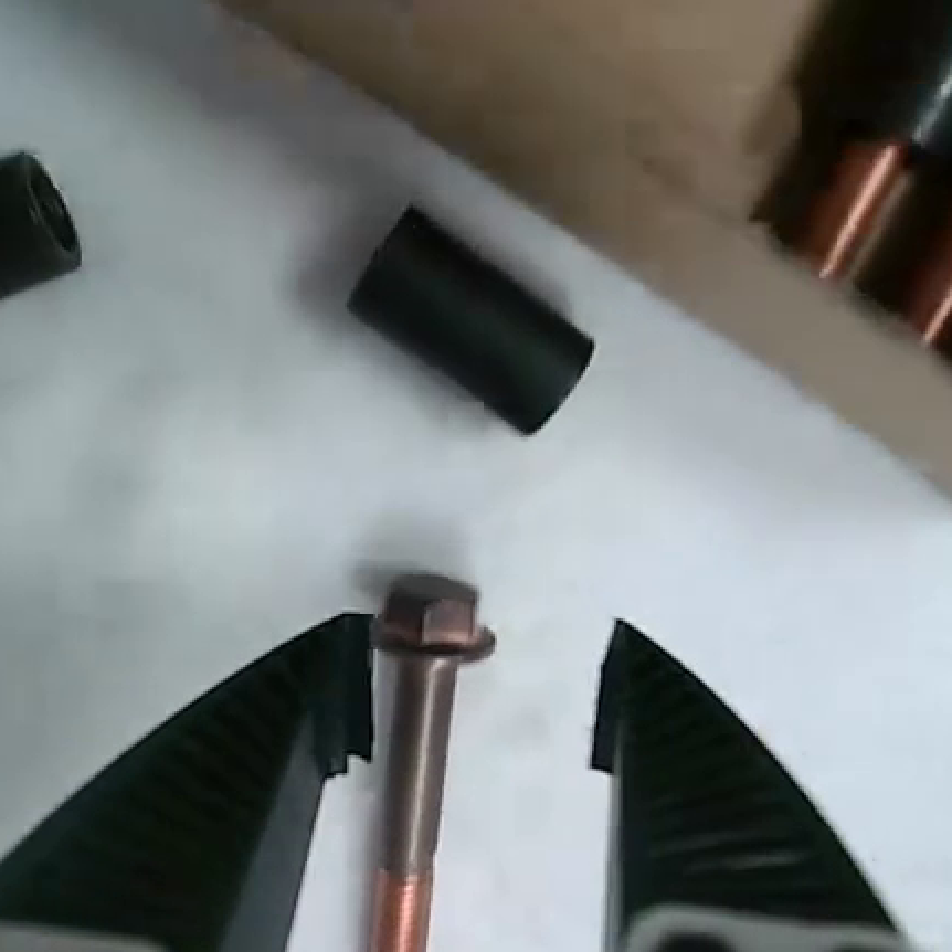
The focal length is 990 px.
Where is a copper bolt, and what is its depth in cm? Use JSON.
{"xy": [418, 794], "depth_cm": 15.9}
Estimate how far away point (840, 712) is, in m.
0.166
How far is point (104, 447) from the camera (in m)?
0.156
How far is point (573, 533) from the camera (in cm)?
16.0
